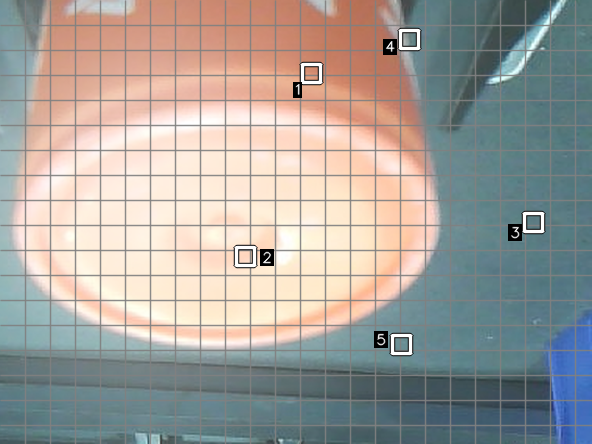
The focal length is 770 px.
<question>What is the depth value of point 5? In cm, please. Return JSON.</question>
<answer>{"result_cm": 102.3}</answer>
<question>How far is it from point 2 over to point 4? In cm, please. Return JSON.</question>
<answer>{"result_cm": 3.1}</answer>
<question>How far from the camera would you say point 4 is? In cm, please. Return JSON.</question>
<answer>{"result_cm": 9.3}</answer>
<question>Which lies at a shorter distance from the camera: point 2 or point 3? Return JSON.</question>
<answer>{"result": "point 2"}</answer>
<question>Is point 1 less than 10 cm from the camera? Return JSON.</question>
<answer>{"result": true}</answer>
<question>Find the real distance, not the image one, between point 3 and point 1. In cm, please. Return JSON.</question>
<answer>{"result_cm": 68.7}</answer>
